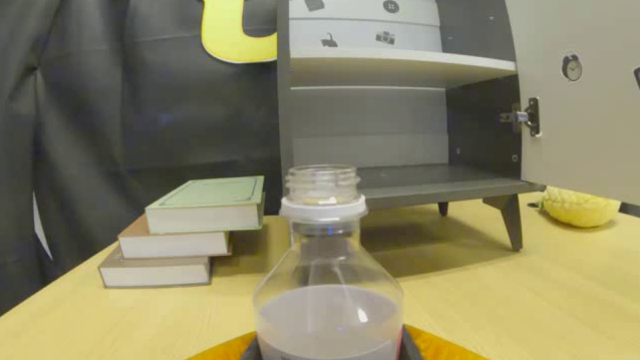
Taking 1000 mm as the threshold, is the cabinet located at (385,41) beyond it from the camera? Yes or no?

no

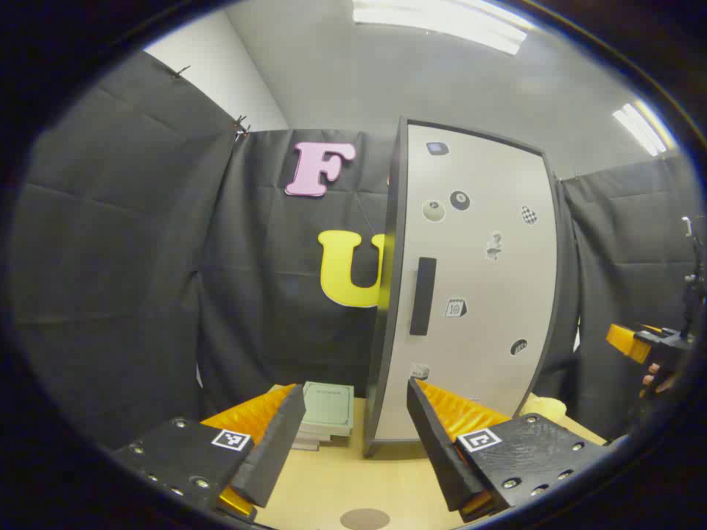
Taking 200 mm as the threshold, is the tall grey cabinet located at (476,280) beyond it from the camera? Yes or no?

yes

